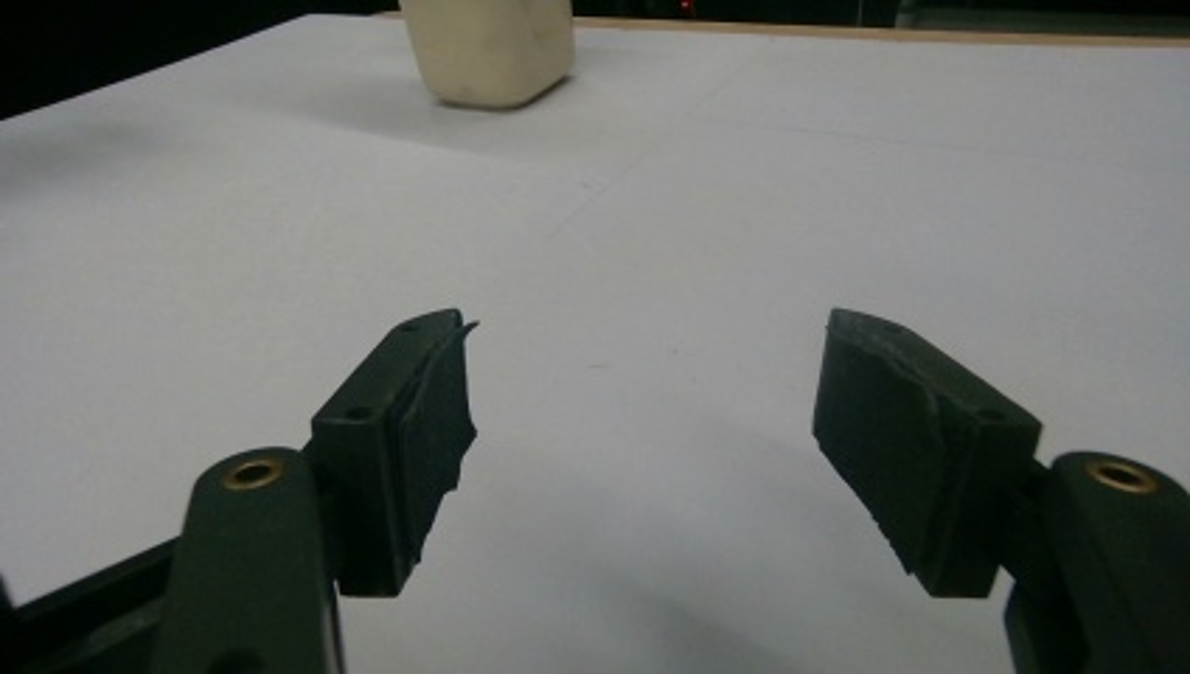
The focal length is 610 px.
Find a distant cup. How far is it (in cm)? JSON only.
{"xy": [486, 49], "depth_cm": 33.4}
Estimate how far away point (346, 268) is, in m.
0.250
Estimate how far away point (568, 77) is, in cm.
39.7
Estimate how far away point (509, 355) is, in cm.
19.8
